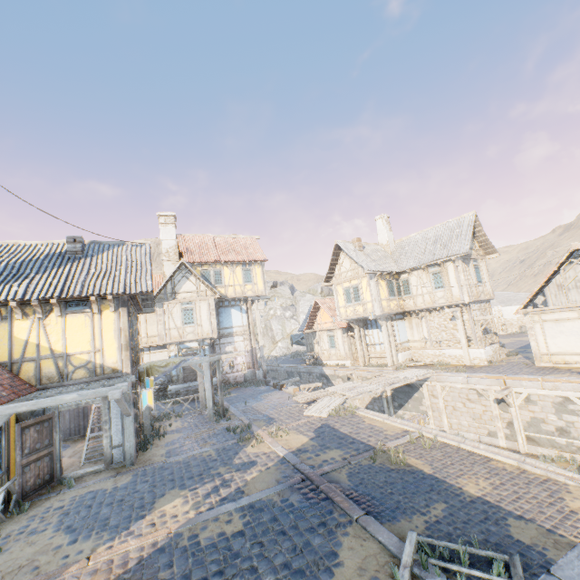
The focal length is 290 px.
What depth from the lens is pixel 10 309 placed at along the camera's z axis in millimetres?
9383

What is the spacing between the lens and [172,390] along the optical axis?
20344mm

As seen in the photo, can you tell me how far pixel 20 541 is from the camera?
6.42 meters

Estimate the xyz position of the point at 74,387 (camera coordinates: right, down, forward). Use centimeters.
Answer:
(-663, 300, 894)

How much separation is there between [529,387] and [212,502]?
47.3ft

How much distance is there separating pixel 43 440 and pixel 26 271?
19.3 feet

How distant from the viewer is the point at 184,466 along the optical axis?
9.19 metres

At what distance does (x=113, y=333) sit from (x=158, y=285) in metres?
13.7

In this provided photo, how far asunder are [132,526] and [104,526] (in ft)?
2.33

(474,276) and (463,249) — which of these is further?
(474,276)

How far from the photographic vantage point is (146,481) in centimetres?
848

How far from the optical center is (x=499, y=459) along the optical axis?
23.2ft

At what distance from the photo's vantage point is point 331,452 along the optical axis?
8734mm

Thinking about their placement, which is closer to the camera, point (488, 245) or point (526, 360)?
point (526, 360)

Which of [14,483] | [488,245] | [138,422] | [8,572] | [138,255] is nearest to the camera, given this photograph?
[8,572]

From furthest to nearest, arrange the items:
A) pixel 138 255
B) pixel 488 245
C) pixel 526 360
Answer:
1. pixel 488 245
2. pixel 526 360
3. pixel 138 255

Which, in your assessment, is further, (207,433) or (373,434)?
(207,433)

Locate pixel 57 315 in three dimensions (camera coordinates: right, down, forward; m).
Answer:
(-7.84, 0.87, 9.78)

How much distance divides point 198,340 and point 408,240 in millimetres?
18043

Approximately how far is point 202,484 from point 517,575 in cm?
688

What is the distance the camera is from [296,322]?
5725 centimetres

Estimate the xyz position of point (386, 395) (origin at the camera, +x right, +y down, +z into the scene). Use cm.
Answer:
(661, 724, 1988)

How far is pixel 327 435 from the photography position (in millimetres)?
10125
